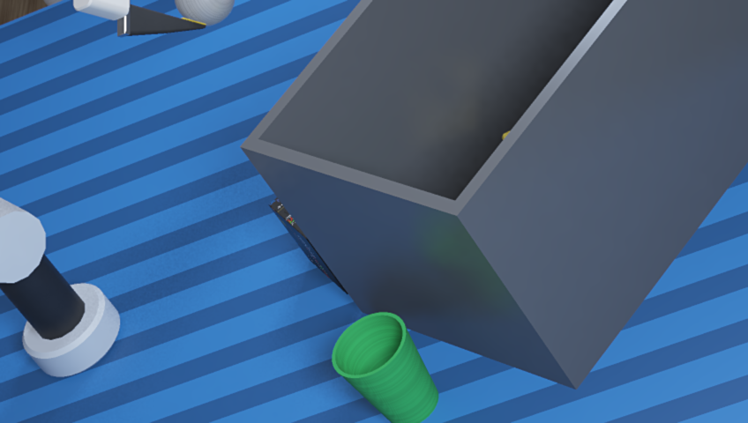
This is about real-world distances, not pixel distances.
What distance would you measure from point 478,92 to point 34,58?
652mm

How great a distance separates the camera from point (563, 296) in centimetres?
247.7

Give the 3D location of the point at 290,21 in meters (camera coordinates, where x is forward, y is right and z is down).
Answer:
(3.029, -0.081, -0.185)

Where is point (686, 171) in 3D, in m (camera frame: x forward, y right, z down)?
(2.544, 0.255, -0.033)

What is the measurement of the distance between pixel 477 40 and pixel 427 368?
0.979 ft

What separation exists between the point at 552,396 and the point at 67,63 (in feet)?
2.77

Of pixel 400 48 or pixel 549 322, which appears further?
pixel 400 48

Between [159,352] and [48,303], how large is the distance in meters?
0.11

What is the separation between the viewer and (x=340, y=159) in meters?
2.62

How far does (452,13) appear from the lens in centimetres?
267.4

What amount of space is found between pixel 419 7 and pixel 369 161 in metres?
0.14

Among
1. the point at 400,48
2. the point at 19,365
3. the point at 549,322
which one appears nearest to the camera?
the point at 549,322

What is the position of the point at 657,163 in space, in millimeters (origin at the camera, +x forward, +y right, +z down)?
(2518, 229, -39)

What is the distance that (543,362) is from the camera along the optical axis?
251.0cm

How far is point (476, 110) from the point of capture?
8.925 feet

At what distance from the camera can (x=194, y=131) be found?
117.49 inches

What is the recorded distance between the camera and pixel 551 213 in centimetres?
244.6

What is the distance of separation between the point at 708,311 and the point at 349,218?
0.982 ft

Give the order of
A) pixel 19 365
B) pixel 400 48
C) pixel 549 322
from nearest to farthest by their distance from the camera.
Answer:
1. pixel 549 322
2. pixel 400 48
3. pixel 19 365

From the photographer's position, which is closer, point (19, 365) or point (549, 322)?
point (549, 322)

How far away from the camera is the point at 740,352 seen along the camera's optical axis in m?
2.45

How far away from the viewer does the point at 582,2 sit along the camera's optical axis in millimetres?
2780
